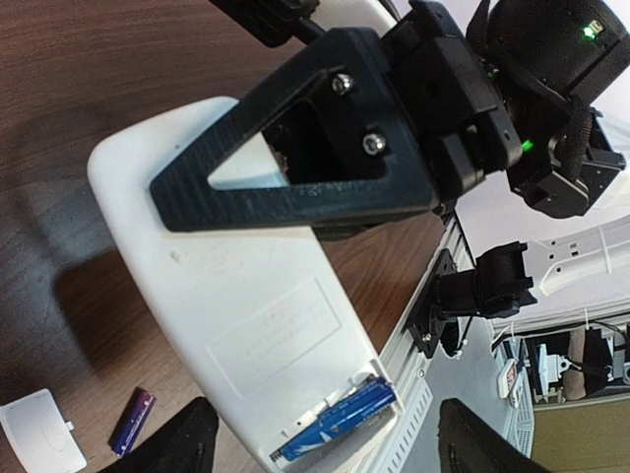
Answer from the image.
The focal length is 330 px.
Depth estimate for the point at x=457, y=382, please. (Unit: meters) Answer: The point at x=457, y=382 sits about 0.467 m away.
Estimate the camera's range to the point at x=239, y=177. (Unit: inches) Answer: Approximately 3.6 in.
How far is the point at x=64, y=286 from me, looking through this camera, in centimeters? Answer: Around 14.7 cm.
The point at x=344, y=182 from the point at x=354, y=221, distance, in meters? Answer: The distance is about 0.013 m.
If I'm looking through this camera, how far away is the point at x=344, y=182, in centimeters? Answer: That's 9.1 cm.
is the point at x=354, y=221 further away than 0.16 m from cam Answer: No.
